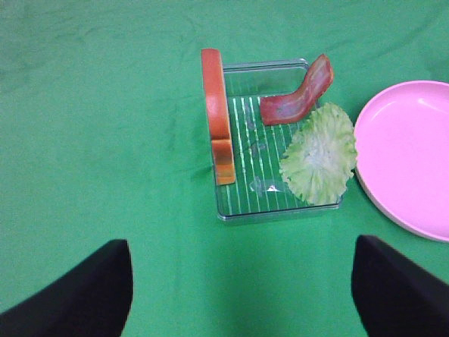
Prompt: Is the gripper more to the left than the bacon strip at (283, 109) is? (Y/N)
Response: Y

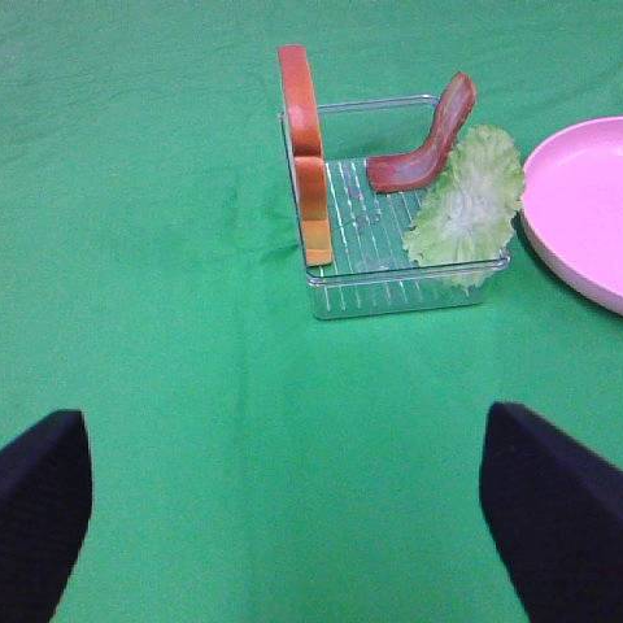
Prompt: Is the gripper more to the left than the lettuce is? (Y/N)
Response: Y

